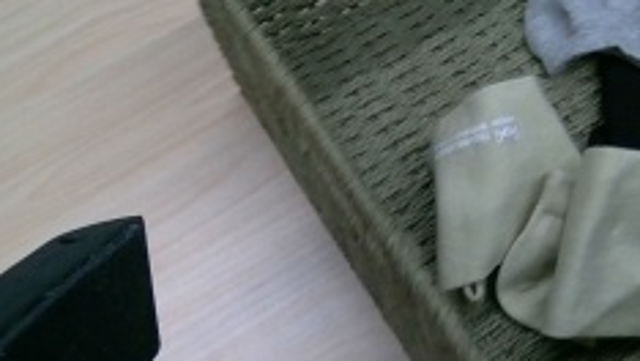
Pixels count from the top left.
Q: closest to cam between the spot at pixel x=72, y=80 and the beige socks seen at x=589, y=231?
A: beige socks seen at x=589, y=231
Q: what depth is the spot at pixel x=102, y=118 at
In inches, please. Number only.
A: 14.1
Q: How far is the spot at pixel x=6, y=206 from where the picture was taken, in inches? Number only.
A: 13.4
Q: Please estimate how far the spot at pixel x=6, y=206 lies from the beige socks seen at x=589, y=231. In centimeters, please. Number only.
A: 29.6
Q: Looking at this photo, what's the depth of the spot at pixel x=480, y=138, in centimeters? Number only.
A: 24.8
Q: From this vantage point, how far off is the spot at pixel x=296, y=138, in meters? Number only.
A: 0.226
